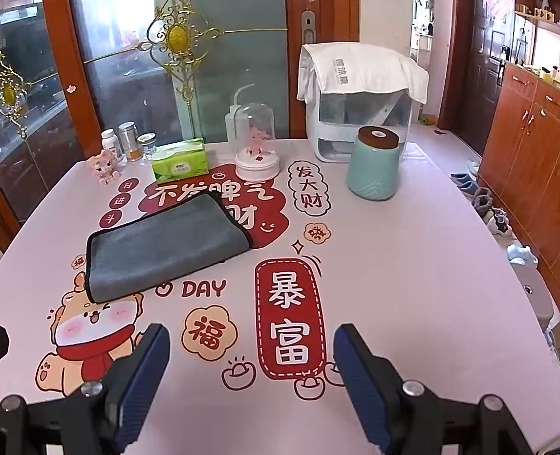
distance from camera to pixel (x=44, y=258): 499 millimetres
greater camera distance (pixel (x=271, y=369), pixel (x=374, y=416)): pixel (x=271, y=369)
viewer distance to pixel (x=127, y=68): 700 millimetres
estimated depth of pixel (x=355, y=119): 682 millimetres
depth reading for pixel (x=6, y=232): 1012 millimetres
